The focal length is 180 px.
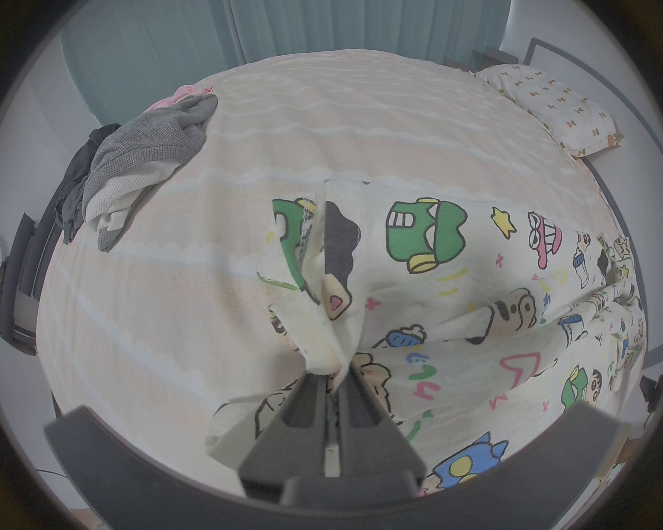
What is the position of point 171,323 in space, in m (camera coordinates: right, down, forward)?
(-0.099, 0.036, 0.086)

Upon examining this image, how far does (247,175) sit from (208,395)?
155mm

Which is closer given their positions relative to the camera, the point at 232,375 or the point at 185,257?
the point at 232,375

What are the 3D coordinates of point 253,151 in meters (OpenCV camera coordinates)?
(-0.071, -0.106, 0.143)

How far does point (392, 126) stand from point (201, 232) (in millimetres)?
204

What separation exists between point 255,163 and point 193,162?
0.10 m

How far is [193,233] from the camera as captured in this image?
111mm

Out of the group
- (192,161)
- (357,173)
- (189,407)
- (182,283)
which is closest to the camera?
(189,407)

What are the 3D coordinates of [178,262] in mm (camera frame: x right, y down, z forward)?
(-107, -2, 103)

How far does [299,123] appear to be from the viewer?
0.525 ft

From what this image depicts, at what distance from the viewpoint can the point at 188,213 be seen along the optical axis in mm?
120

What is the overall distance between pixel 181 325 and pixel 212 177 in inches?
4.96

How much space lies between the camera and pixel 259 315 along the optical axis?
87 mm

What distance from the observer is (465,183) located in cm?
12.0

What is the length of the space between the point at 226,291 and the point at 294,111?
0.722 ft

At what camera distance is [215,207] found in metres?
0.12

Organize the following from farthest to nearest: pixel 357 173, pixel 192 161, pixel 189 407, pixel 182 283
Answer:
pixel 192 161 → pixel 357 173 → pixel 182 283 → pixel 189 407

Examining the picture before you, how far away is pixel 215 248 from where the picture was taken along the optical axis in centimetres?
10.4

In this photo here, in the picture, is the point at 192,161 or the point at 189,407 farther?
the point at 192,161

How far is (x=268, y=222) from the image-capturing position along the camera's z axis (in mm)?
109

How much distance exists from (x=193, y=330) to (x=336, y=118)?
9.05 inches

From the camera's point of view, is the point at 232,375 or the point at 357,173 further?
the point at 357,173

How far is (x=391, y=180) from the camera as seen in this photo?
12.0 centimetres
